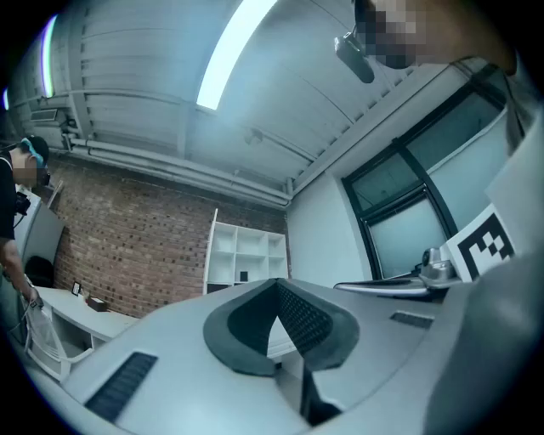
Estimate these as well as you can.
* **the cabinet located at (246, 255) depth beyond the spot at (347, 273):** 0.3 m.
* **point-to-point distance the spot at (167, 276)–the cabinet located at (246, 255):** 0.9 m.
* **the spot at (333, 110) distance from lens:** 1.2 m.
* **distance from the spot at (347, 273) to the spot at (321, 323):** 1.5 m.
